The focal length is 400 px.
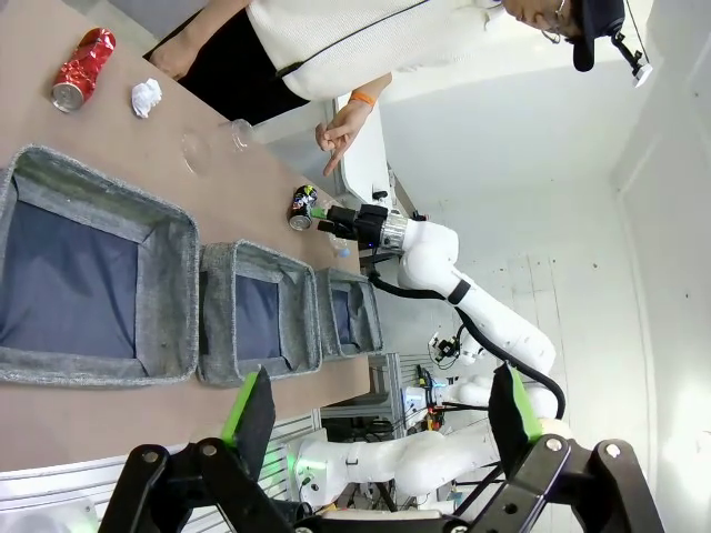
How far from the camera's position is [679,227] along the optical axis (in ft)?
6.83

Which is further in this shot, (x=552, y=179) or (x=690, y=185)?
(x=552, y=179)

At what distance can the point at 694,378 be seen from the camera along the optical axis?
198.0cm

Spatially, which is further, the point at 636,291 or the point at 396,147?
the point at 636,291

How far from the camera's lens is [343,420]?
7.137 feet

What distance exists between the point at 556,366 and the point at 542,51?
2482 mm

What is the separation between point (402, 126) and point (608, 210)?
207.4 cm

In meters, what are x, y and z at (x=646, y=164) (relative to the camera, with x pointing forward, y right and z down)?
(2.392, 2.119, -0.790)

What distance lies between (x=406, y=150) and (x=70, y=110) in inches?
98.97

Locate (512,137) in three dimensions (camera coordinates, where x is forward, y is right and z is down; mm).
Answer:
(2578, 1063, -937)

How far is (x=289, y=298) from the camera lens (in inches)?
33.22

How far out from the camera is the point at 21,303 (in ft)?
1.06

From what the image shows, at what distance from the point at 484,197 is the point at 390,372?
2.15 m

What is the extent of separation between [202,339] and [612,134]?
3074 millimetres

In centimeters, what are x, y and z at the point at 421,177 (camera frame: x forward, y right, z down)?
(307.9, 48.0, -73.7)

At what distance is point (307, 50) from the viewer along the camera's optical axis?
0.73 meters

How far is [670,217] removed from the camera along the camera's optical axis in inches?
86.00

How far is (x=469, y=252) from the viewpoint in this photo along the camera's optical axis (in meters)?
3.49

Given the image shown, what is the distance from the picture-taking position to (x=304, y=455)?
101.3 cm

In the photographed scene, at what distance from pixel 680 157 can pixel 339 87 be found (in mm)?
2327

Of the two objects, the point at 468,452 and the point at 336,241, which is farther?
the point at 336,241

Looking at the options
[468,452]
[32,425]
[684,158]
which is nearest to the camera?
[32,425]

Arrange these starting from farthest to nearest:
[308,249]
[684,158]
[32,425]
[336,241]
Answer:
[684,158] → [336,241] → [308,249] → [32,425]
